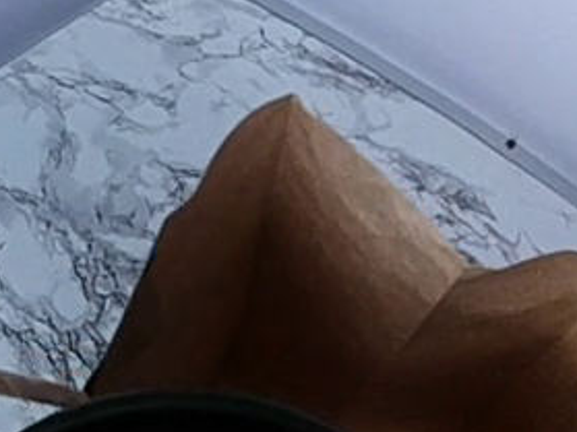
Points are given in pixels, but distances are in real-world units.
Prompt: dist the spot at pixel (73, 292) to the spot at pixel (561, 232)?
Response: 38.9 centimetres

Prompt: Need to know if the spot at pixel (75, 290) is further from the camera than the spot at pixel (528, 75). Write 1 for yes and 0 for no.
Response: 0

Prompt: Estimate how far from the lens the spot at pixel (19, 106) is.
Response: 60.2 centimetres

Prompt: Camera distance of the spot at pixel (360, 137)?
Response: 60.4 centimetres

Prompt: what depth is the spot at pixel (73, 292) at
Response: 49.4 centimetres

